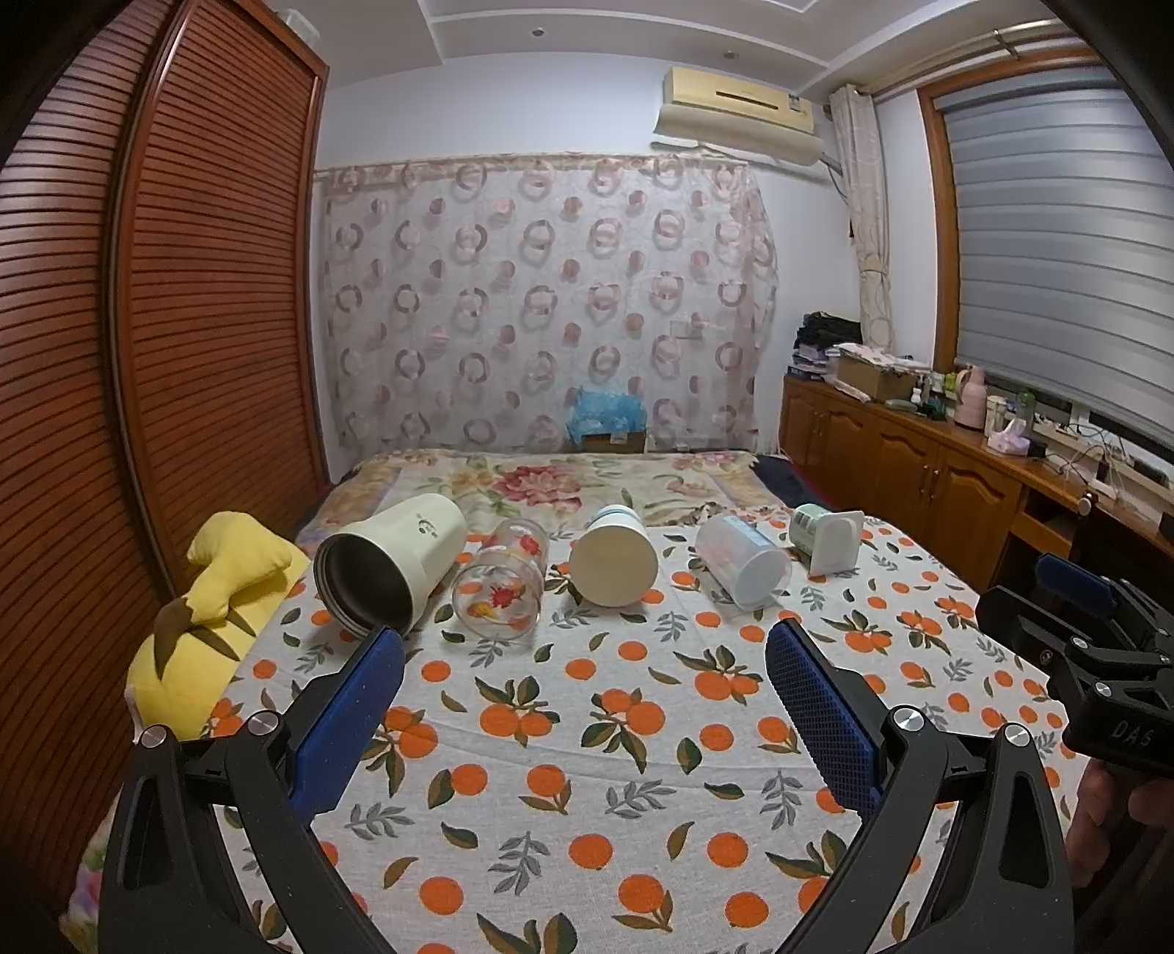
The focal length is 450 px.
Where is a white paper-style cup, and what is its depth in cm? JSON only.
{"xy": [613, 558], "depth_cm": 35.0}
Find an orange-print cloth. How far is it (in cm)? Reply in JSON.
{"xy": [609, 780], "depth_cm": 21.3}
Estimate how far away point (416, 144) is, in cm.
161.5
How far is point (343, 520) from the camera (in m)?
0.95
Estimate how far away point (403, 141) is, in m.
1.59
